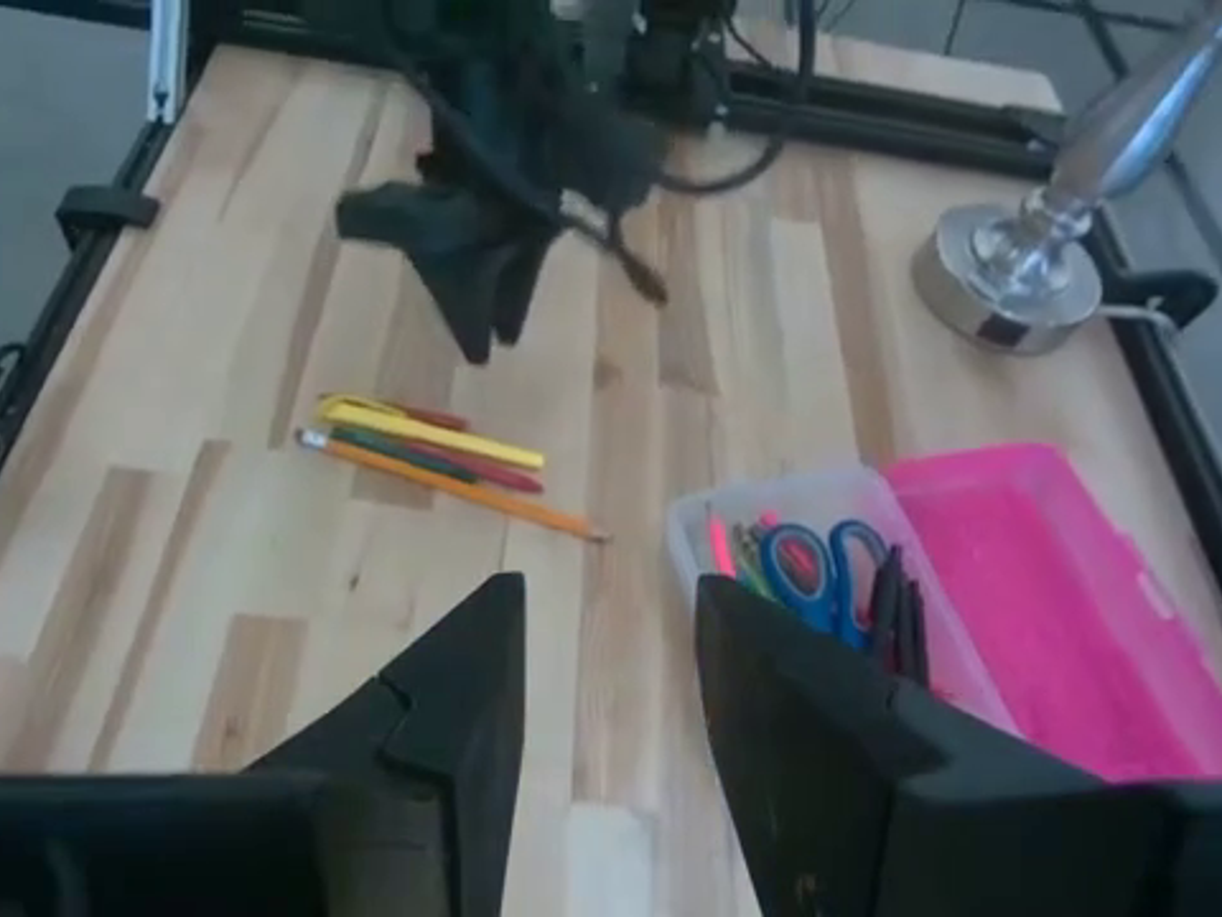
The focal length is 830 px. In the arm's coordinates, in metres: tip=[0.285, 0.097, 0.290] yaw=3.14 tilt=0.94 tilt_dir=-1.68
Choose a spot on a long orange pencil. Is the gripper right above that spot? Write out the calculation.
Long orange pencil: at (518, 508)
Spot straight below the gripper: (457, 878)
Offset right in the picture ≈ 0.025 m
Offset up in the picture ≈ 0.191 m
Picture right, in the arm's axes = (cos(yaw), sin(yaw)) = (cos(3.14), sin(3.14)) = (-1.000, 0.002)
Picture up, in the arm's axes = (-sin(yaw), cos(yaw)) = (-0.002, -1.000)
Move = offset right · picture right + offset up · picture up = 0.025 · (-1.000, 0.002) + 0.191 · (-0.002, -1.000) = (-0.025, -0.191) m
Goal = tip + move = (0.285, 0.097) + (-0.025, -0.191) = (0.260, -0.094) m
Length of the move = √((-0.025)² + (-0.191)²) = 0.193 m
Lined up (within 0.02 m)? 0.193 ≥ 0.02, so no
